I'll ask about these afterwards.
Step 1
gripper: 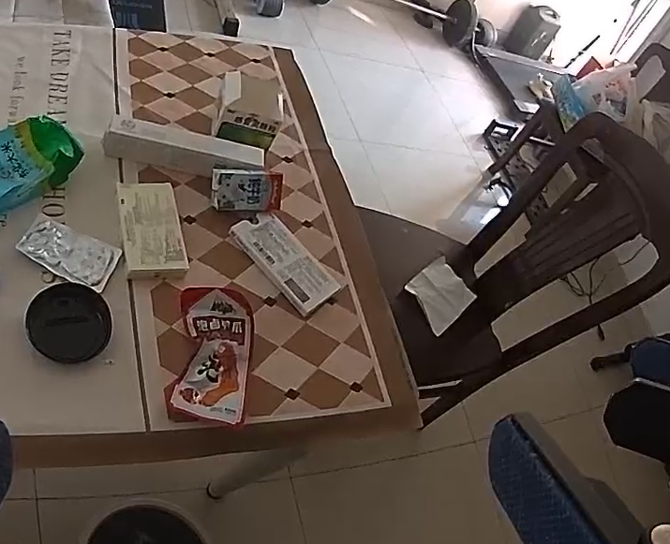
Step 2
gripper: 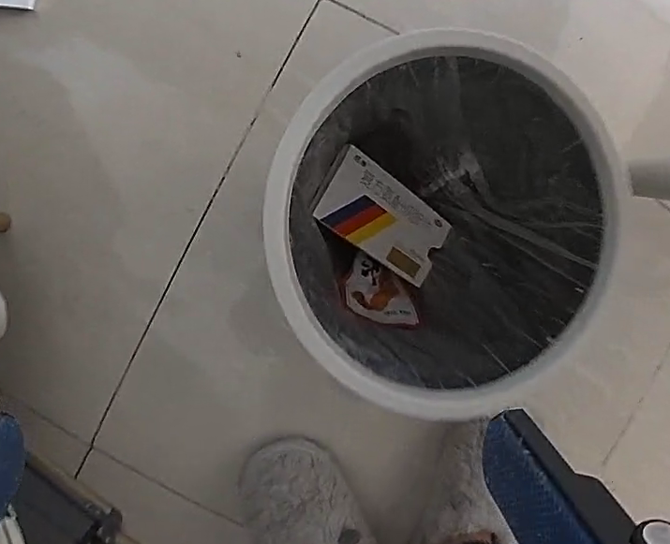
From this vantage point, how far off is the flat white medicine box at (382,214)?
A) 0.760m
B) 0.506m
B) 0.506m
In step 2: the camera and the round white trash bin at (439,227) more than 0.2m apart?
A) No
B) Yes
B) Yes
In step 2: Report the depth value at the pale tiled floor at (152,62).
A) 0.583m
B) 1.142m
A) 0.583m
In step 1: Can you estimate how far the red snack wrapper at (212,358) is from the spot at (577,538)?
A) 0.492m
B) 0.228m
A) 0.492m
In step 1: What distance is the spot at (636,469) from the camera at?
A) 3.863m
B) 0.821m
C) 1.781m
C) 1.781m
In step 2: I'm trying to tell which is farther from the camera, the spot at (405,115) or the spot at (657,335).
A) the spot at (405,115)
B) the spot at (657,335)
B) the spot at (657,335)
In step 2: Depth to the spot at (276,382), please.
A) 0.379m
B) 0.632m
B) 0.632m
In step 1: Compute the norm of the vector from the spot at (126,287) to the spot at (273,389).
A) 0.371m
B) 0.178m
B) 0.178m
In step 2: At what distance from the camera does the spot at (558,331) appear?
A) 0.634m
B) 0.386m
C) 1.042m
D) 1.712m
B) 0.386m
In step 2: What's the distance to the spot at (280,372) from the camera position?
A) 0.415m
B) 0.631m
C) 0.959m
B) 0.631m
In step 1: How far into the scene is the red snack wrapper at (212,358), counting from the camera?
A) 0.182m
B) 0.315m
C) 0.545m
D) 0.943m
C) 0.545m
